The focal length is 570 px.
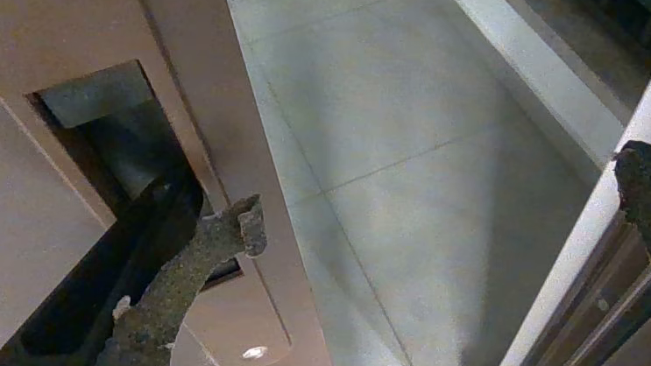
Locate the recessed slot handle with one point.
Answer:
(107,130)

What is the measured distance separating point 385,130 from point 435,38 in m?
0.36

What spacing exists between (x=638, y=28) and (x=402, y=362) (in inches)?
34.08

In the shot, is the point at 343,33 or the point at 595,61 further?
the point at 343,33

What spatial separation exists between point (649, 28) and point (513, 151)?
435 millimetres

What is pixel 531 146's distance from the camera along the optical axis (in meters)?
1.42

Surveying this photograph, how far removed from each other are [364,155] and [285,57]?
413mm

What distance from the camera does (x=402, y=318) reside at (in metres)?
1.23

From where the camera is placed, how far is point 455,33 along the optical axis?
1636 millimetres

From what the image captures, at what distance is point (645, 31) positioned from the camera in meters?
1.10

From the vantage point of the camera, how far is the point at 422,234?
4.341 ft

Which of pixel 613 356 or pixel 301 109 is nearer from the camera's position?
pixel 613 356

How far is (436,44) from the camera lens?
162.3 centimetres

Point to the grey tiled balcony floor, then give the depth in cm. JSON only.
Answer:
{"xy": [382, 130], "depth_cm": 148.3}

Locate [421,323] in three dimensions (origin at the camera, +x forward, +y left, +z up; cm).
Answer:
(121.9, -21.3, -30.8)

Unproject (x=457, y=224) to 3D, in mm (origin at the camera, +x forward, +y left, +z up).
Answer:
(1328, -319, -99)

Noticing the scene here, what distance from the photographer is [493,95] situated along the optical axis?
1.51 metres

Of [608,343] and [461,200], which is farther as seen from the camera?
[461,200]

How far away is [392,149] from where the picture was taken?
4.762 feet
